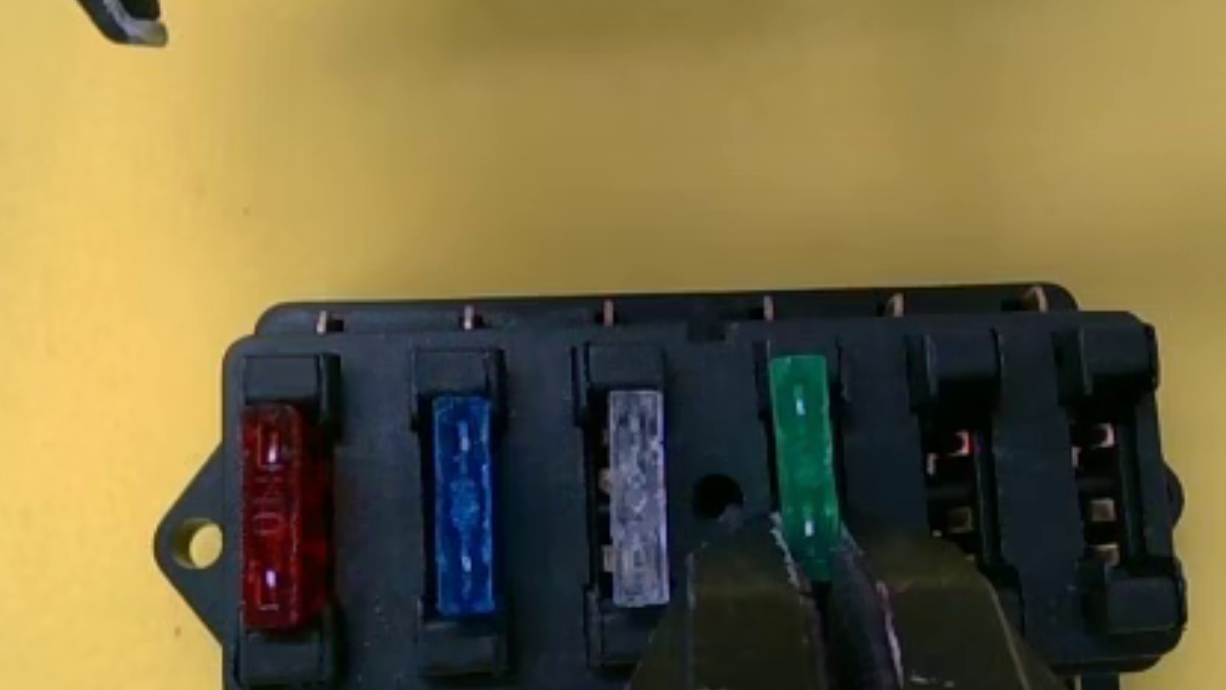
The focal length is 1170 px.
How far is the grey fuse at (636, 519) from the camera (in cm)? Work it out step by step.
Actual size: about 1.9 cm
Endpoints: (633, 392), (639, 608)
Size in pixels = sqrt((639 - 633)^2 + (608 - 392)^2) = 216 px
Distance = focal length * actual size / size in pixels = 1170 * 1.9 / 216 = 10.3 cm
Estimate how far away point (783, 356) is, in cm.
10.9
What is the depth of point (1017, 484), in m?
0.11
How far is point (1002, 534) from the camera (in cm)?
10.8
